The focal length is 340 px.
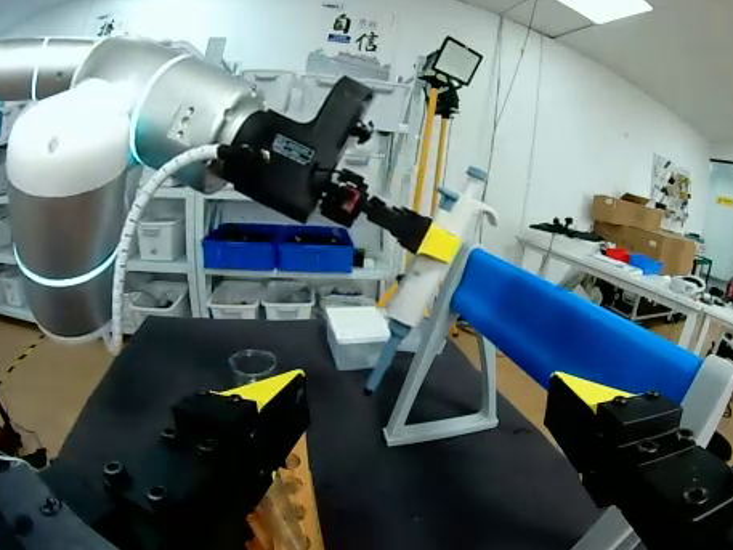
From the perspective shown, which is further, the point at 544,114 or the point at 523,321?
the point at 544,114

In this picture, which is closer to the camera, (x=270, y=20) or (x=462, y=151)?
(x=270, y=20)

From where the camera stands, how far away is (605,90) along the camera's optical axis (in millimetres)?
2417

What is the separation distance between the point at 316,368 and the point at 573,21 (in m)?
3.024

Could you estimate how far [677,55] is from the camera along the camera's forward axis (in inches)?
58.62

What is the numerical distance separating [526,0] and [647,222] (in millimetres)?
2469

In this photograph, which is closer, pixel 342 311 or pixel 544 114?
pixel 342 311

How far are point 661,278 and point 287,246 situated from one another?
2.126 metres

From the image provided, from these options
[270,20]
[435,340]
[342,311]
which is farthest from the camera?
[270,20]

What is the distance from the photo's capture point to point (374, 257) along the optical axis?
7.572 feet

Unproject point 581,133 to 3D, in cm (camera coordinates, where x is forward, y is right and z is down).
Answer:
(251.4, 197.8, -134.2)

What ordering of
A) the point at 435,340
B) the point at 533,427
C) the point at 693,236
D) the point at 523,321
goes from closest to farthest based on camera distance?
the point at 523,321 → the point at 435,340 → the point at 533,427 → the point at 693,236

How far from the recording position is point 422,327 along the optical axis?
704 millimetres

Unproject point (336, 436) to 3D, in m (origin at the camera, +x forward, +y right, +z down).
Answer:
(0.421, -0.049, 0.218)

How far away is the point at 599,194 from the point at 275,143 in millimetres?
3265

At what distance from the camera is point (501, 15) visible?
2.039 m

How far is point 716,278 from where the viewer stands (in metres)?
3.033

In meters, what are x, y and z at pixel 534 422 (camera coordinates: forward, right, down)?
(1.438, 0.813, 0.765)

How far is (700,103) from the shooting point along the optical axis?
6.716 feet

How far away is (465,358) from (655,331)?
304.8 cm

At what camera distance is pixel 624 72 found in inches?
90.30

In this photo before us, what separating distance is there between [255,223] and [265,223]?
0.069 meters

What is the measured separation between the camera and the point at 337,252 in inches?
71.51
